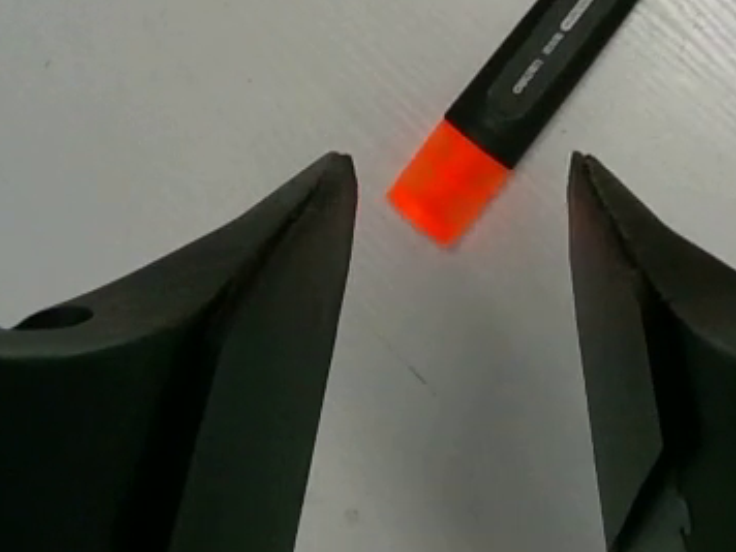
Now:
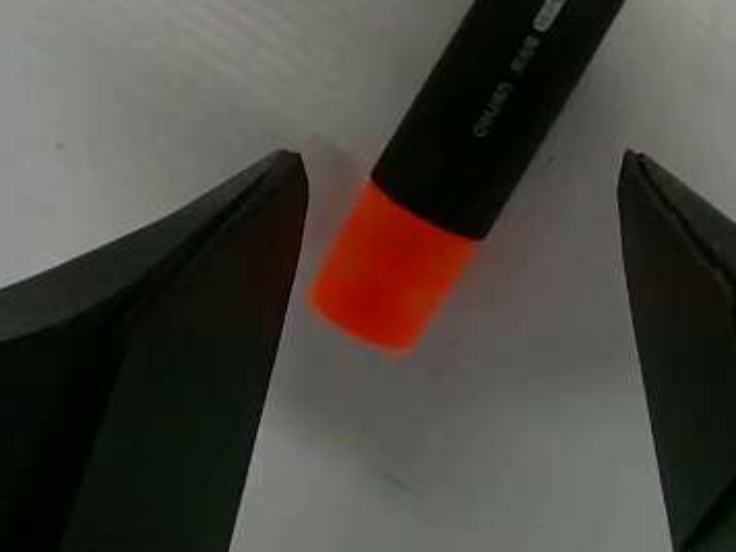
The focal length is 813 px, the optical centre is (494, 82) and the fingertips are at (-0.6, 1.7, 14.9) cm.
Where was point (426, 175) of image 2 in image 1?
[481, 117]
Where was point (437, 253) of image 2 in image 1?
[483, 174]
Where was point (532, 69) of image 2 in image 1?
[556, 54]
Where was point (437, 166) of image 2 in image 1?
[488, 112]
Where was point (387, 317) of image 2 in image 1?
[446, 222]
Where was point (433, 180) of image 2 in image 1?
[485, 121]
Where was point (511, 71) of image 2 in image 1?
[543, 53]
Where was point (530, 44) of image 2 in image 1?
[557, 37]
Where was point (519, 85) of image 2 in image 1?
[547, 63]
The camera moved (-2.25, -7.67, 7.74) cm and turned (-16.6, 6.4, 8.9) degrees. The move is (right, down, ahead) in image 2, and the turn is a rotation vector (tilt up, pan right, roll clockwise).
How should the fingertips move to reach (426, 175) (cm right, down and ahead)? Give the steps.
Same point in image 1: (481, 117)
Lens distortion: small
Corrected for the turn = (481, 117) rotated by (16.6, -6.4, -8.9) degrees = (375, -114)
Disparity in y = -114 - 175 = -289 px
Pixels from centre = -114 - 82 = -196 px
Depth = (focal length * move down - pixels from centre * move ahead) / disparity = (813 * (-7.67) - (-196) * 7.74) / (-289) = (-6235.71 - (-1517.04)) / (-289) = -4718.67 / (-289) = 16.3 cm
Right of the camera = (x - centre x) * depth / focal length = (426 - 494) * 16.3 / 813 = -1.4 cm
Down from the camera = (y - centre y) * depth / focal length = (175 - 82) * 16.3 / 813 = 1.9 cm
From the fingertips = (right, down, depth) - fingertips = (-1.4, 1.9, 16.3) - (-0.6, 1.7, 14.9) = (-0.8, 0.2, 1.4) cm
Is that point where the fingertips would close? maybe
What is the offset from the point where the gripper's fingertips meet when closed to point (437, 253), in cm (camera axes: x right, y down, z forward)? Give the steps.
Same point in image 1: (483, 174)
Lens distortion: small
Corrected for the turn = (483, 174) rotated by (16.6, -6.4, -8.9) degrees = (387, -55)
Disparity in y = -55 - 253 = -308 px
Pixels from centre = -55 - 82 = -137 px
Depth = (focal length * move down - pixels from centre * move ahead) / disparity = (813 * (-7.67) - (-137) * 7.74) / (-308) = (-6235.71 - (-1060.38)) / (-308) = -5175.33 / (-308) = 16.8 cm
Right of the camera = (x - centre x) * depth / focal length = (437 - 494) * 16.8 / 813 = -1.2 cm
Down from the camera = (y - centre y) * depth / focal length = (253 - 82) * 16.8 / 813 = 3.5 cm
From the fingertips = (right, down, depth) - fingertips = (-1.2, 3.5, 16.8) - (-0.6, 1.7, 14.9) = (-0.6, 1.8, 1.9) cm
Is that point where the fingertips would close? no
